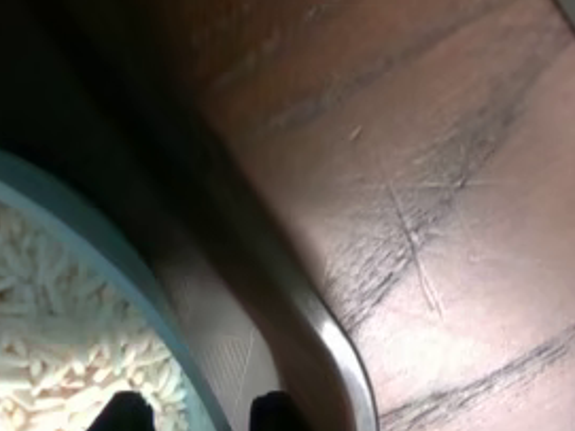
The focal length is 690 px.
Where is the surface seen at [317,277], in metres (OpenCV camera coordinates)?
(0.005, 0.011, 0.129)

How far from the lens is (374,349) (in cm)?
13.5

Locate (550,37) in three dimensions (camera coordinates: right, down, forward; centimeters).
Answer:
(4.3, -3.0, 11.9)

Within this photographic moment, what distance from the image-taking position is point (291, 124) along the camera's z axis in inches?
4.70

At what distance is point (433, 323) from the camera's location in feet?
0.439

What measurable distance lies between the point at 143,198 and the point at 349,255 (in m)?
0.039

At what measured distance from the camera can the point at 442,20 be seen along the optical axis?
11.7 centimetres

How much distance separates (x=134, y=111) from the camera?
11.4 centimetres

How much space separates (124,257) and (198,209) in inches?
0.66

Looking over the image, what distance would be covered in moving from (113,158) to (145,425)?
48mm

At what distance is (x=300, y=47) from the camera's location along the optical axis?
0.379ft

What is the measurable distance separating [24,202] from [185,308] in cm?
3.8

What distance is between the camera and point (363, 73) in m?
0.118

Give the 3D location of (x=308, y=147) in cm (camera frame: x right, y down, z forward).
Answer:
(0.3, -1.2, 12.1)

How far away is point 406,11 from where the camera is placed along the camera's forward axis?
0.379 ft

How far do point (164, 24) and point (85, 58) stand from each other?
0.047 feet

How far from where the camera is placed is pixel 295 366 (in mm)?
127

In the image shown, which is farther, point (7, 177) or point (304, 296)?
point (304, 296)
